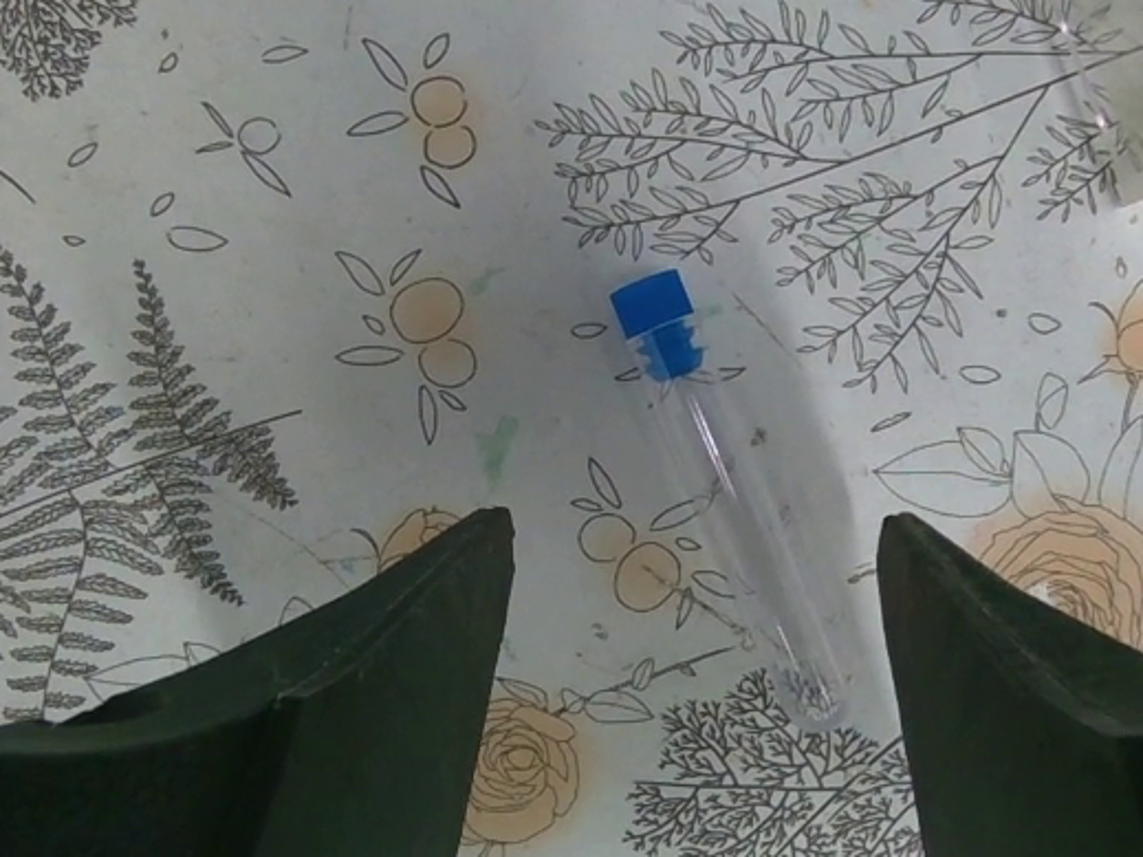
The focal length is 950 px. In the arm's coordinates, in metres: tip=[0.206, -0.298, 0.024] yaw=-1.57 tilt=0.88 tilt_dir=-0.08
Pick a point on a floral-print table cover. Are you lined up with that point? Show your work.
Floral-print table cover: at (249, 139)
Going straight down, the gripper lands at: (687, 518)
Offset right in the picture ≈ -0.076 m
Offset up in the picture ≈ 0.066 m
Picture right, in the arm's axes = (cos(yaw), sin(yaw)) = (cos(-1.57), sin(-1.57)) = (0.001, -1.000)
Picture up, in the arm's axes = (-sin(yaw), cos(yaw)) = (1.000, 0.001)
Move = offset right · picture right + offset up · picture up = -0.076 · (0.001, -1.000) + 0.066 · (1.000, 0.001) = (0.066, 0.076) m
New position = tip + move = (0.206, -0.298) + (0.066, 0.076) = (0.272, -0.222) m
Distance to move = √(0.066² + 0.076²) = 0.101 m
Lined up (within 0.02 m)? 0.101 ≥ 0.02, so no
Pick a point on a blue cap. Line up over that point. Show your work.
Blue cap: at (650, 302)
Going straight down, the gripper lands at: (687, 518)
Offset right in the picture ≈ -0.007 m
Offset up in the picture ≈ 0.037 m
Picture right, in the arm's axes = (cos(yaw), sin(yaw)) = (cos(-1.57), sin(-1.57)) = (0.001, -1.000)
Picture up, in the arm's axes = (-sin(yaw), cos(yaw)) = (1.000, 0.001)
Move = offset right · picture right + offset up · picture up = -0.007 · (0.001, -1.000) + 0.037 · (1.000, 0.001) = (0.037, 0.007) m
New position = tip + move = (0.206, -0.298) + (0.037, 0.007) = (0.243, -0.291) m
Distance to move = √(0.037² + 0.007²) = 0.038 m
Lined up already (within 0.02 m)? 0.038 ≥ 0.02, so no
